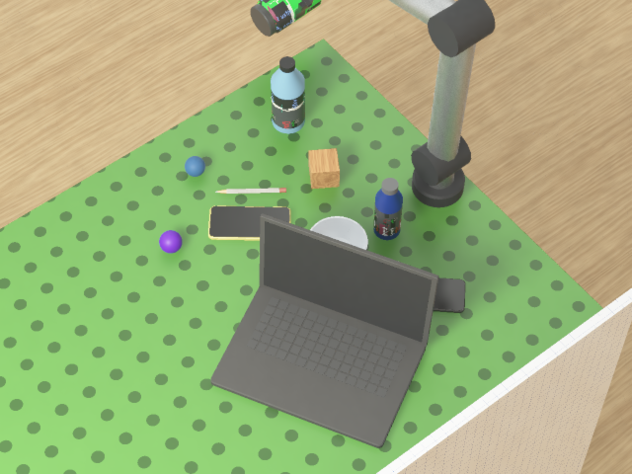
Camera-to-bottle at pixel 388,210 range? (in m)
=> 2.74
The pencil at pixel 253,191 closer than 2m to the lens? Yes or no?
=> No.
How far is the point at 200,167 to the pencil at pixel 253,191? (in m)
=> 0.11
